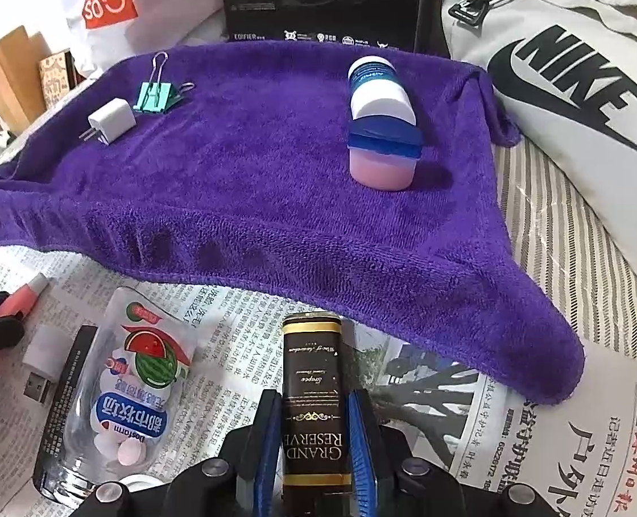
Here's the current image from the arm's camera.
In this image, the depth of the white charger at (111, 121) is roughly 8.6in.
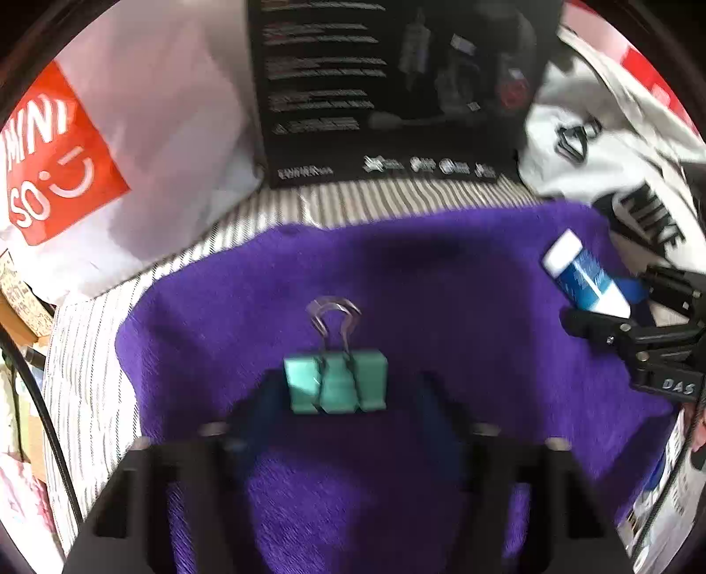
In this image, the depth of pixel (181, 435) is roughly 3.4in.
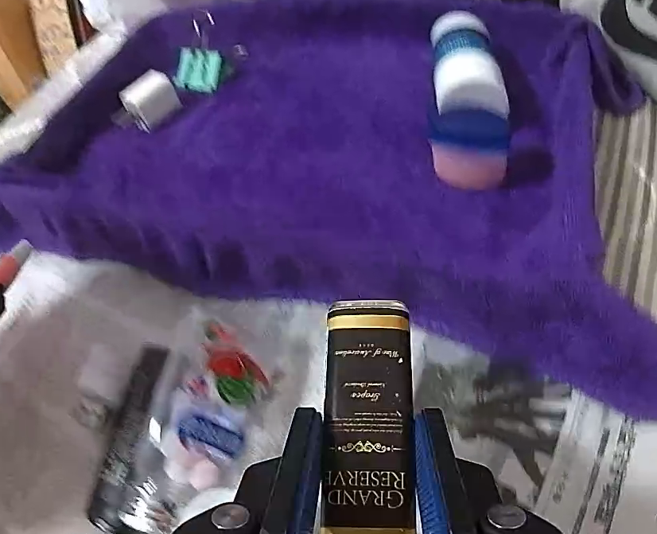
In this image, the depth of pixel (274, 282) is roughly 7.6in.
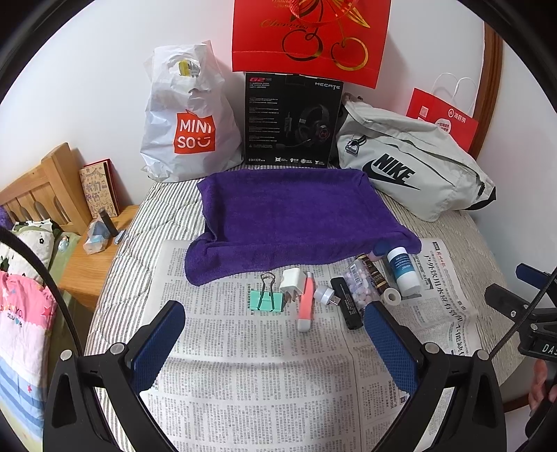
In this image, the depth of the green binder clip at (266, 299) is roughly 10.3in.
